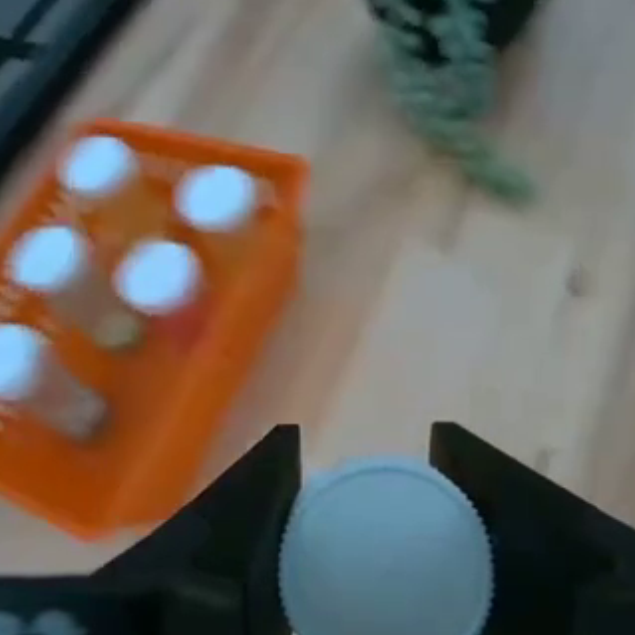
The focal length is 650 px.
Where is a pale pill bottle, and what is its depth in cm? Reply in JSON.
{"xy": [16, 375], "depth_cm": 21.4}
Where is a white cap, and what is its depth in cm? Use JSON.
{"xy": [215, 194], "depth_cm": 23.1}
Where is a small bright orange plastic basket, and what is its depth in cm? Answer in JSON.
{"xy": [144, 375], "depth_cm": 27.4}
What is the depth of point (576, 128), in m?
0.292
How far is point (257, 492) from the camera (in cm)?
7.9
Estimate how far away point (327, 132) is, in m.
0.321
